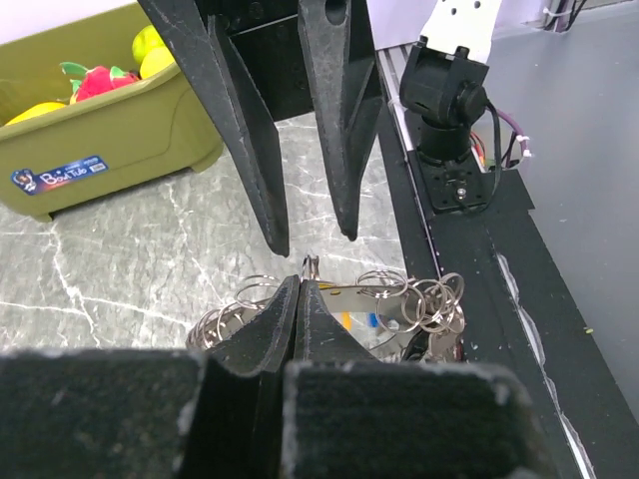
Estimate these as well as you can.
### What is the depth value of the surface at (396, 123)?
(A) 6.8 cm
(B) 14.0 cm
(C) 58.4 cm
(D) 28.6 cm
C

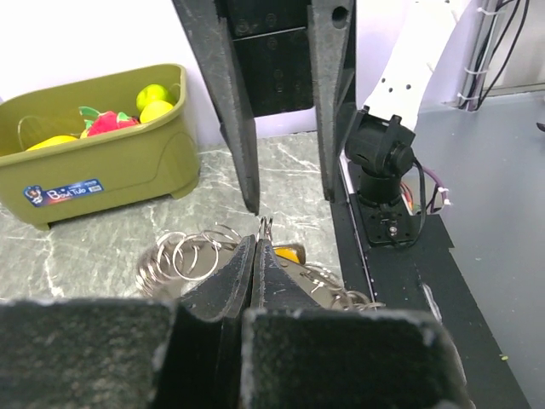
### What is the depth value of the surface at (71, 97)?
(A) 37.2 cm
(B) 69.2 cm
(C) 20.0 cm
B

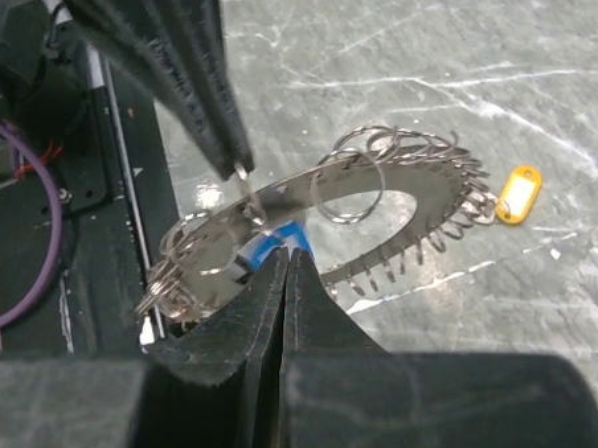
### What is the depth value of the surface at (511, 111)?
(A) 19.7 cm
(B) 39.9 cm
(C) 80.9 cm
B

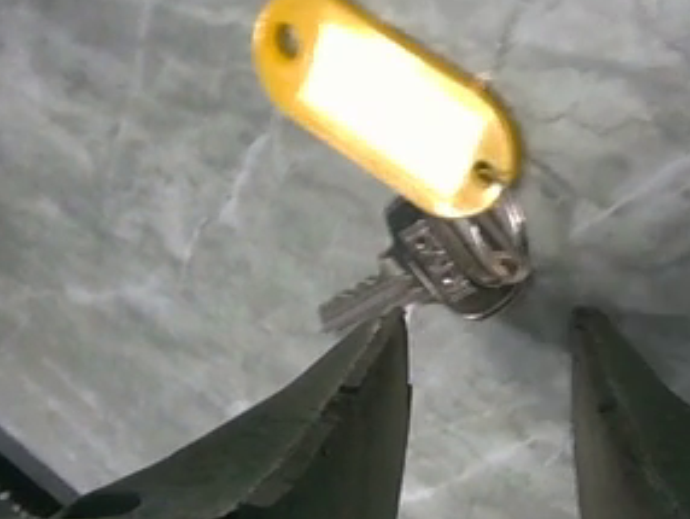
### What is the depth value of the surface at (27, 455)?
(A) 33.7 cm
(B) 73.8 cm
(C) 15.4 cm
A

